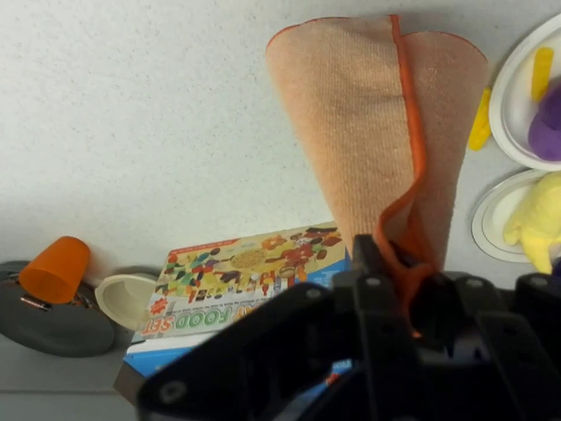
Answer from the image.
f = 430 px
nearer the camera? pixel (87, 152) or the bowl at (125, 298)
Closer: pixel (87, 152)
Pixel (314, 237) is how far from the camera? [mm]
It's about 574 mm away.
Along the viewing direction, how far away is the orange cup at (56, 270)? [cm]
It's about 61.8 cm away.
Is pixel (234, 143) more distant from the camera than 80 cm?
No.
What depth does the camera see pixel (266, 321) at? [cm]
Roughly 10.8 cm.
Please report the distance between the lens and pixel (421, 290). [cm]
Approximately 12.5 cm.
